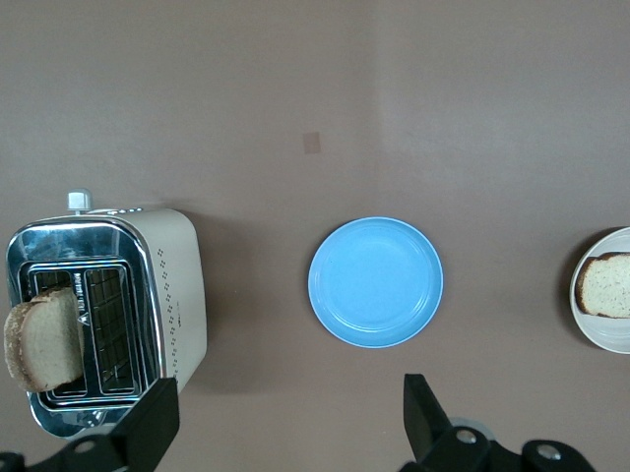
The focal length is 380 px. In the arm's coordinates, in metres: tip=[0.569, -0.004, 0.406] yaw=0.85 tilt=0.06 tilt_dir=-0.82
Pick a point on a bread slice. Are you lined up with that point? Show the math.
Bread slice: at (42, 344)
Where the gripper would land: (313, 240)
Gap right in the image ≈ -0.269 m
Gap up in the image ≈ -0.070 m
Image right, in the arm's axes = (cos(yaw), sin(yaw)) = (cos(0.85), sin(0.85)) = (0.660, 0.751)
Image up, in the arm's axes = (-sin(yaw), cos(yaw)) = (-0.751, 0.660)
Move = gap right × image right + gap up × image up = -0.269 × (0.660, 0.751) + (-0.070) × (-0.751, 0.660) = (-0.125, -0.248) m
Goal = tip + move = (0.569, -0.004) + (-0.125, -0.248) = (0.444, -0.252) m
Distance to move = √((-0.125)² + (-0.248)²) = 0.278 m
Lined up (within 0.02 m)? 0.278 ≥ 0.02, so no
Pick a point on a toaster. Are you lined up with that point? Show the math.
Toaster: at (130, 263)
Where the gripper would land: (313, 240)
Gap right in the image ≈ -0.186 m
Gap up in the image ≈ 0.007 m (measured in the arm's xy plane; from this camera angle, the point appears below the landing spot)
Image right, in the arm's axes = (cos(yaw), sin(yaw)) = (cos(0.85), sin(0.85)) = (0.660, 0.751)
Image up, in the arm's axes = (-sin(yaw), cos(yaw)) = (-0.751, 0.660)
Move = gap right × image right + gap up × image up = -0.186 × (0.660, 0.751) + 0.007 × (-0.751, 0.660) = (-0.128, -0.135) m
Goal = tip + move = (0.569, -0.004) + (-0.128, -0.135) = (0.441, -0.139) m
Distance to move = √((-0.128)² + (-0.135)²) = 0.186 m
Lined up (within 0.02 m)? 0.186 ≥ 0.02, so no
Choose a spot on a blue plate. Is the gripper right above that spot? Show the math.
Blue plate: at (375, 275)
Where the gripper would land: (313, 240)
Gap right in the image ≈ 0.093 m
Gap up in the image ≈ -0.054 m
Image right, in the arm's axes = (cos(yaw), sin(yaw)) = (cos(0.85), sin(0.85)) = (0.660, 0.751)
Image up, in the arm's axes = (-sin(yaw), cos(yaw)) = (-0.751, 0.660)
Move = gap right × image right + gap up × image up = 0.093 × (0.660, 0.751) + (-0.054) × (-0.751, 0.660) = (0.102, 0.034) m
Goal = tip + move = (0.569, -0.004) + (0.102, 0.034) = (0.671, 0.030) m
Distance to move = √(0.102² + 0.034²) = 0.108 m
Lined up (within 0.02 m)? 0.108 ≥ 0.02, so no
